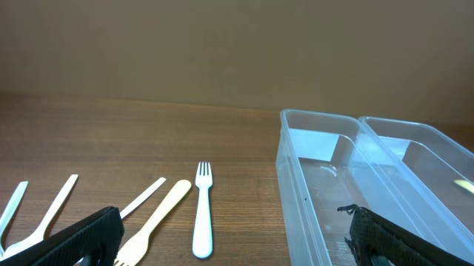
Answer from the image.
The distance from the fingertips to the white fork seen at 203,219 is 22 cm.
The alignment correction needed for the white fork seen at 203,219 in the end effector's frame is 4 cm left and 16 cm down.
